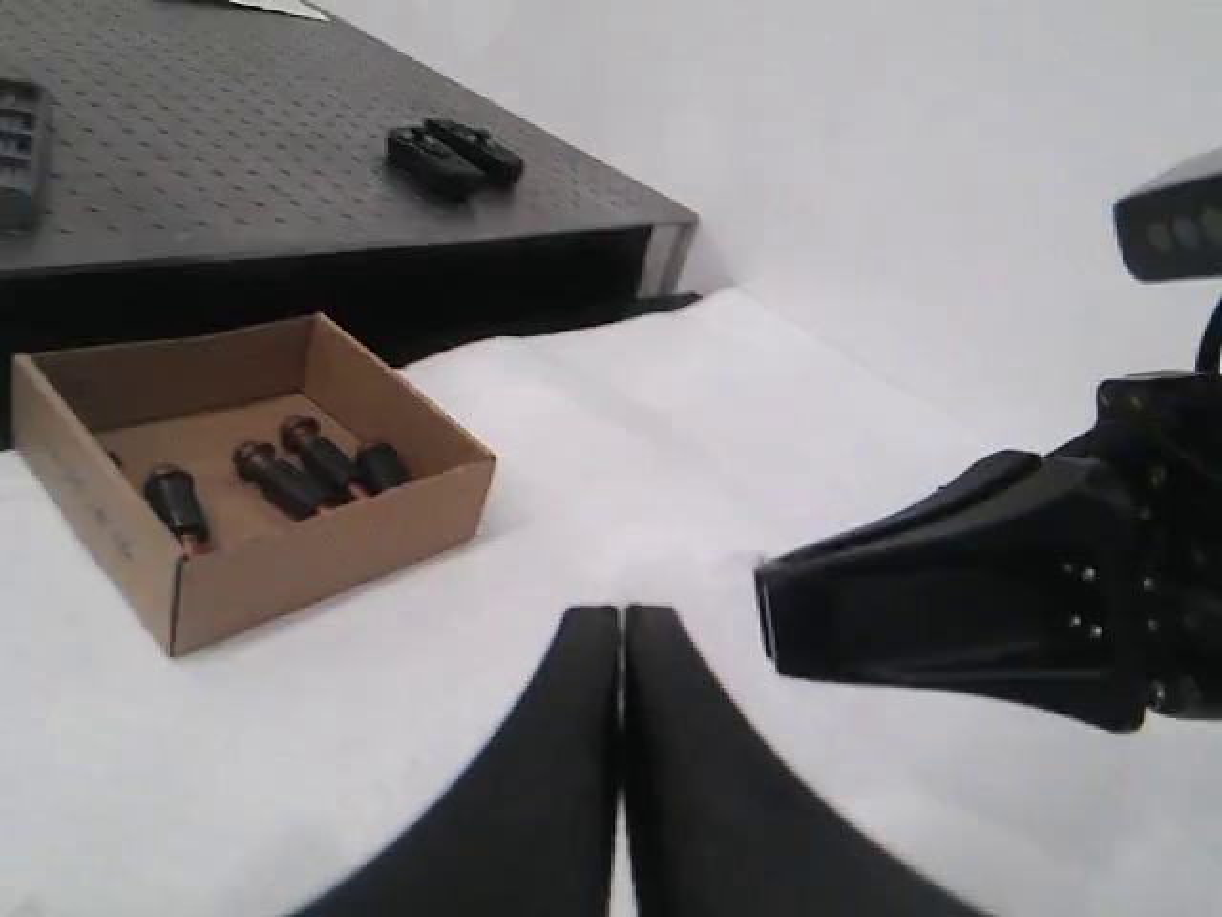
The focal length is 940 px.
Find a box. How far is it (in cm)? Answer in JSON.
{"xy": [325, 545], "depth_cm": 38.3}
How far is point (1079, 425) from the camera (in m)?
0.681
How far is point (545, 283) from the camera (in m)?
0.741
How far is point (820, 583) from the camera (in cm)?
20.4
